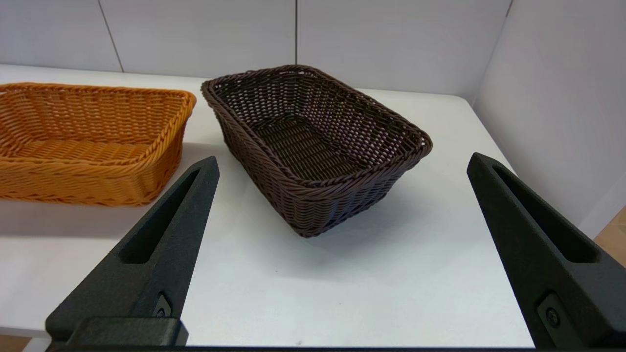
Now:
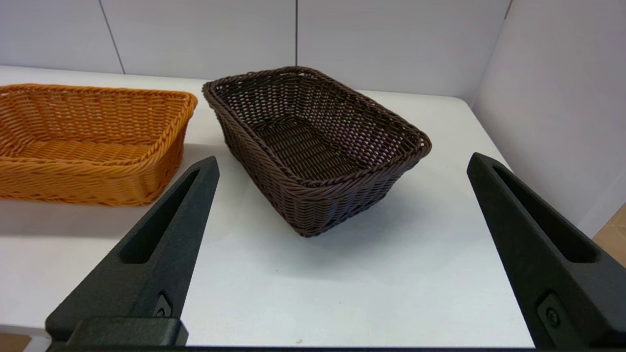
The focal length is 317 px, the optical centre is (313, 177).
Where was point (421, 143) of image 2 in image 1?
[422, 143]
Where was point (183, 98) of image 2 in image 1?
[181, 96]
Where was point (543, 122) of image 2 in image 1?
[544, 121]
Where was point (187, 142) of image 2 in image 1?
[185, 141]
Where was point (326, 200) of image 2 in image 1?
[326, 200]
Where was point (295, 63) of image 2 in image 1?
[295, 62]
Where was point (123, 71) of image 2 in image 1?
[122, 70]
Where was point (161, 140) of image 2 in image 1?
[159, 139]
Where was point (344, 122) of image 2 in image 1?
[344, 121]
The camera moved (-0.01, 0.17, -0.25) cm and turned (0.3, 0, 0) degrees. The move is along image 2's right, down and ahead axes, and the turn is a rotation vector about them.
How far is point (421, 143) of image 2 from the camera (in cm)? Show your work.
In image 1: (422, 143)
Lens distortion: small
With the camera's turn undone = (422, 143) rotated by (-0.3, 0, 0) degrees = (422, 145)
Disparity in y = 145 - 143 = 2 px, too small to triangulate
Depth by eye ≈ 36.7 cm
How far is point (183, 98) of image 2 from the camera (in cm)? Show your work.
In image 1: (181, 96)
Lens distortion: small
With the camera's turn undone = (181, 96) rotated by (-0.3, 0, 0) degrees = (181, 98)
Disparity in x = 181 - 183 = -2 px, too small to triangulate
Depth by eye ≈ 44.8 cm
